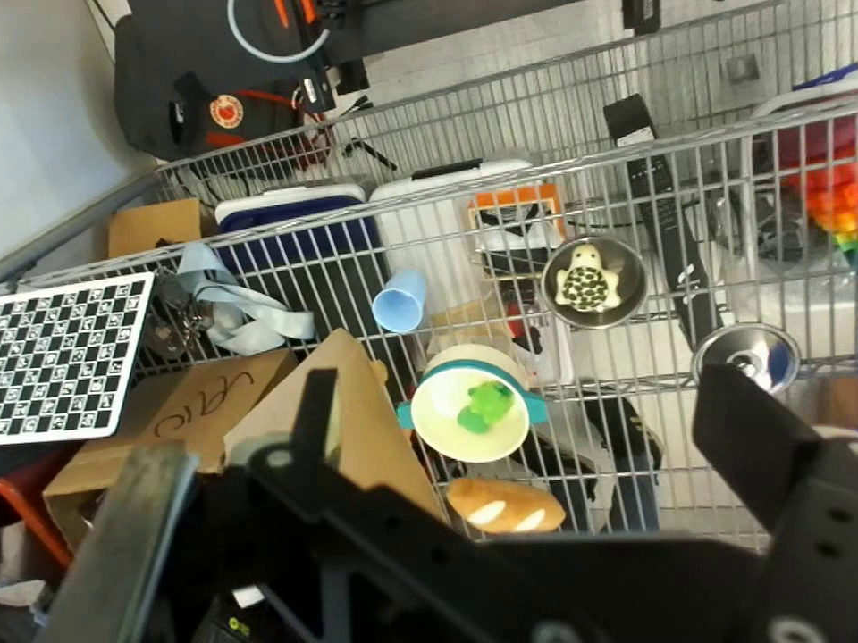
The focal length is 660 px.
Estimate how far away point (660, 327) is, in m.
1.296
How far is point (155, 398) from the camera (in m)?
0.781
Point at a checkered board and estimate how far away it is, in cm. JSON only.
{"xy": [32, 363], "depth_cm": 78.0}
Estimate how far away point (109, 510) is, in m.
0.095
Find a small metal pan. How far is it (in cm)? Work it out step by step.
Location: (629, 278)
Opposite edges: (546, 298), (643, 266)
Size in pixels = √((643 - 546)² + (298 - 266)²) = 102 px
Real size ≈ 9.3 cm
Distance from the camera = focal length · real size / size in pixels = 660 · 9.3 / 102 = 60.2 cm
